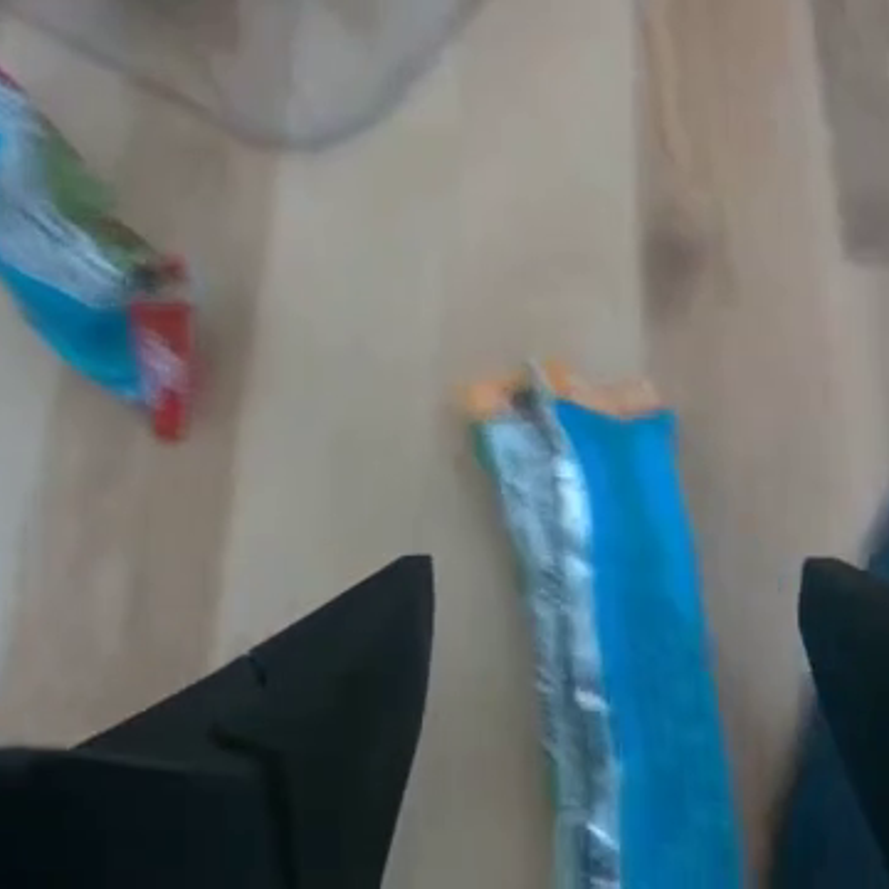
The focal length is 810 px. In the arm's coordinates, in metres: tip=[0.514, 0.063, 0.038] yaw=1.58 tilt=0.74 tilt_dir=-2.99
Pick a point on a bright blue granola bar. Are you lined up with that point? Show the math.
Bright blue granola bar: at (611, 616)
Spot straight below the gripper: (628, 622)
Offset right in the picture ≈ -0.003 m
Offset up in the picture ≈ 0.001 m
Picture right, in the arm's axes = (cos(yaw), sin(yaw)) = (cos(1.58), sin(1.58)) = (-0.009, 1.000)
Picture up, in the arm's axes = (-sin(yaw), cos(yaw)) = (-1.000, -0.009)
Move = offset right · picture right + offset up · picture up = -0.003 · (-0.009, 1.000) + 0.001 · (-1.000, -0.009) = (-0.001, -0.003) m
New position = tip + move = (0.514, 0.063) + (-0.001, -0.003) = (0.513, 0.060) m
Length of the move = √((-0.001)² + (-0.003)²) = 0.003 m
Lined up (within 0.02 m)? 0.003 < 0.02, so yes
